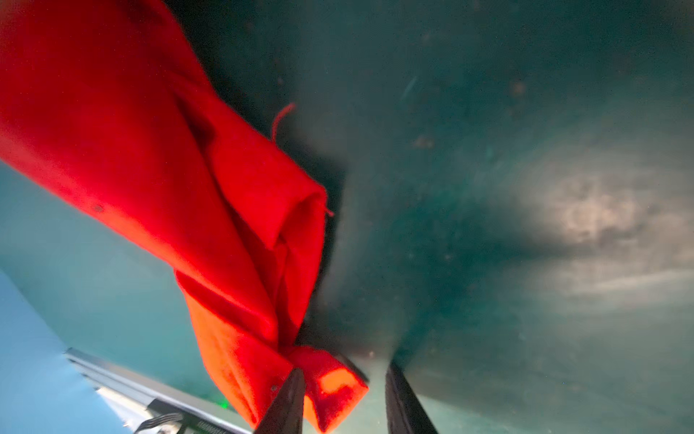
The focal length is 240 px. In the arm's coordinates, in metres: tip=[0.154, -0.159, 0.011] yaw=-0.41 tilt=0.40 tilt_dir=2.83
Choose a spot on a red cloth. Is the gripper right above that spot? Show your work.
Red cloth: at (119, 128)
Spot straight below the gripper: (341, 370)
Gap right in the image ≈ -0.039 m
Gap up in the image ≈ 0.083 m
Image right, in the arm's axes = (cos(yaw), sin(yaw)) = (cos(-0.41), sin(-0.41)) = (0.917, -0.399)
Image up, in the arm's axes = (-sin(yaw), cos(yaw)) = (0.399, 0.917)
Move = gap right × image right + gap up × image up = -0.039 × (0.917, -0.399) + 0.083 × (0.399, 0.917) = (-0.003, 0.092) m
New position = tip + move = (0.154, -0.159) + (-0.003, 0.092) = (0.151, -0.067) m
Distance to move = √((-0.003)² + 0.092²) = 0.092 m
Lined up (within 0.02 m)? 0.092 ≥ 0.02, so no
